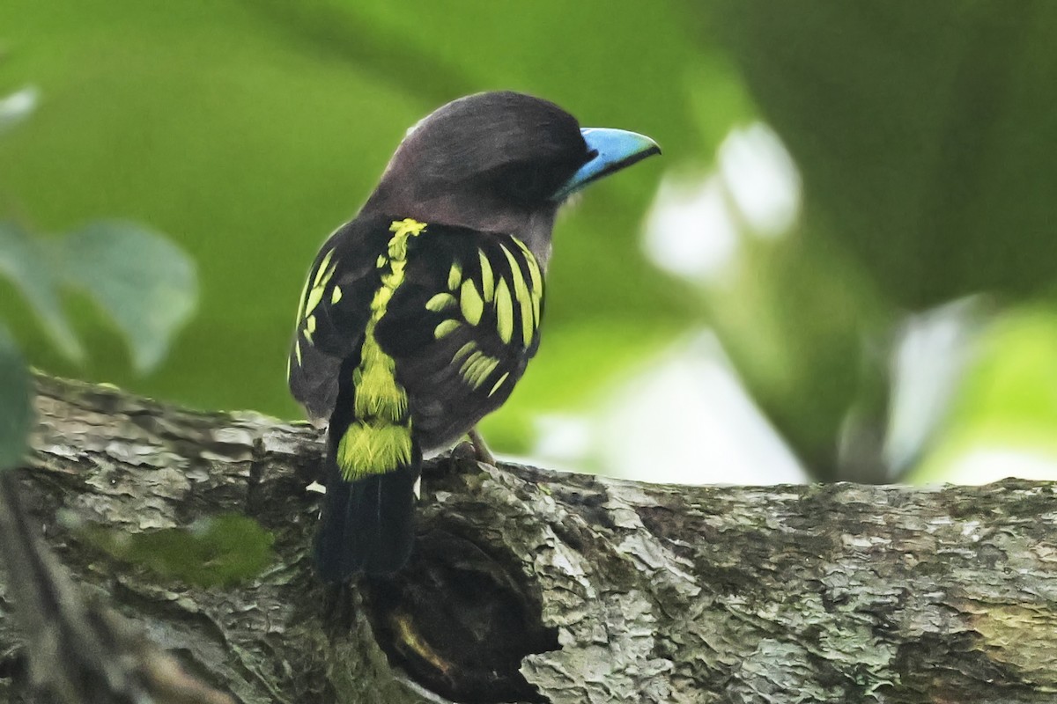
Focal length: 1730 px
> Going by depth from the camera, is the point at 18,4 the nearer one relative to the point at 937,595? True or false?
False
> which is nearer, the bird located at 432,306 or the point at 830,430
The bird located at 432,306
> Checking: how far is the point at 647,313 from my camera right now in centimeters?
Roughly 86.2 centimetres
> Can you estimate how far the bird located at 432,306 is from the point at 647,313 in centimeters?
Roughly 29.4 centimetres
